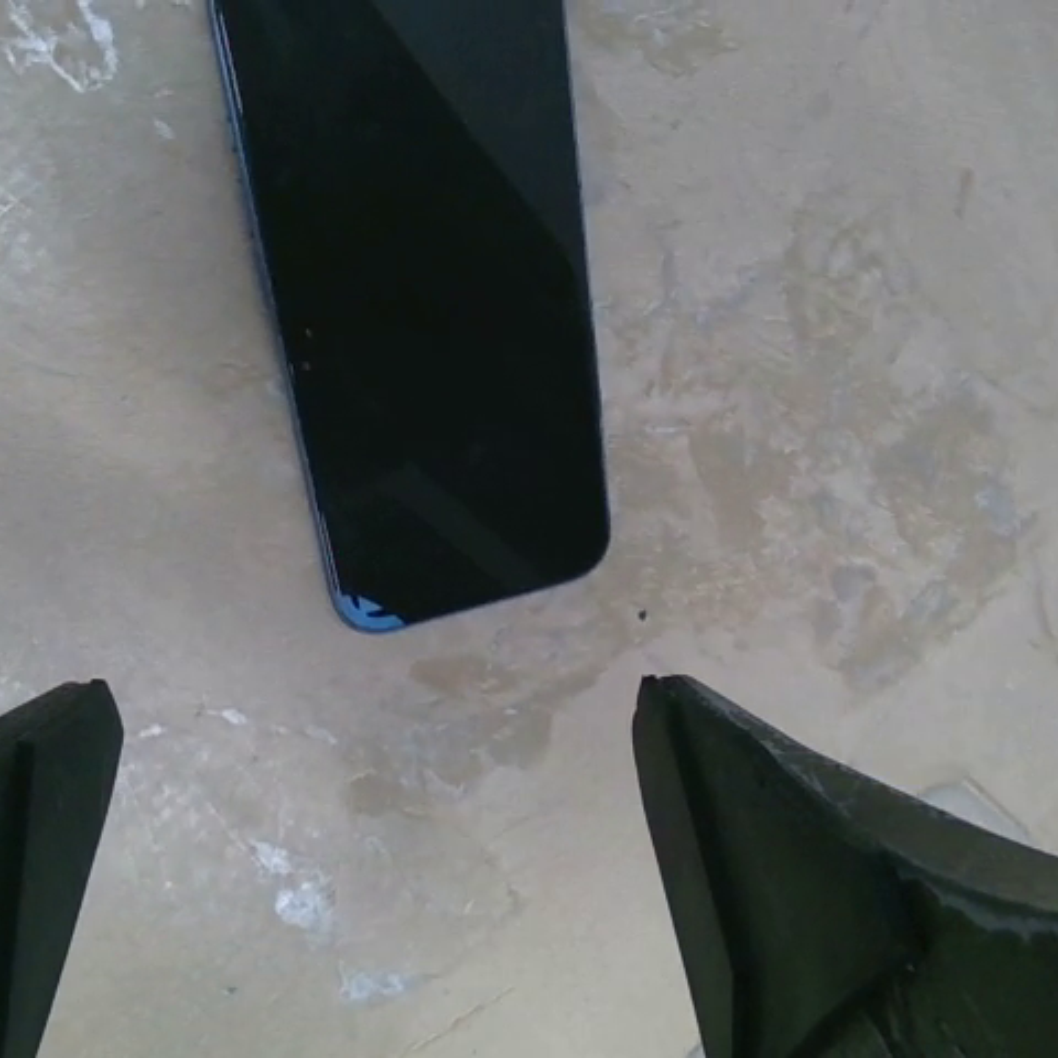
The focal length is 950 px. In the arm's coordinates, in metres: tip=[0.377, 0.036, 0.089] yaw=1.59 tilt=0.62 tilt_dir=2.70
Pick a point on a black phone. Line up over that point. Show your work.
Black phone: pixel (397, 98)
Where the gripper would land: (290, 556)
Gap right in the image ≈ 0.023 m
Gap up in the image ≈ 0.098 m
Image right, in the arm's axes = (cos(yaw), sin(yaw)) = (cos(1.59), sin(1.59)) = (-0.019, 1.000)
Image up, in the arm's axes = (-sin(yaw), cos(yaw)) = (-1.000, -0.019)
Move = gap right · image right + gap up · image up = 0.023 · (-0.019, 1.000) + 0.098 · (-1.000, -0.019) = (-0.098, 0.021) m
New position = tip + move = (0.377, 0.036) + (-0.098, 0.021) = (0.279, 0.057) m
Distance to move = √((-0.098)² + 0.021²) = 0.100 m
Lined up to begin with (within 0.02 m)? 0.100 ≥ 0.02, so no
